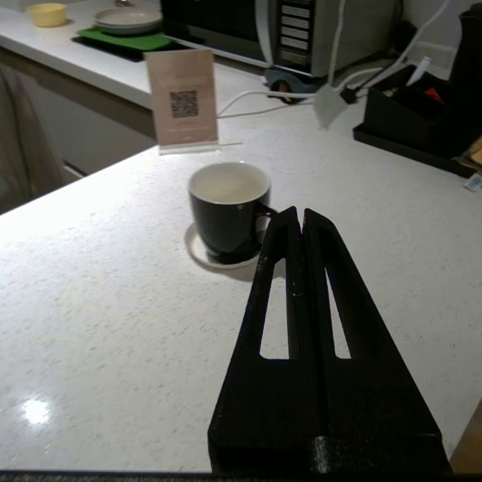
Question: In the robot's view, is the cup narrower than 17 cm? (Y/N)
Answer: Y.

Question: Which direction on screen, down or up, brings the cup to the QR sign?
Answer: Up.

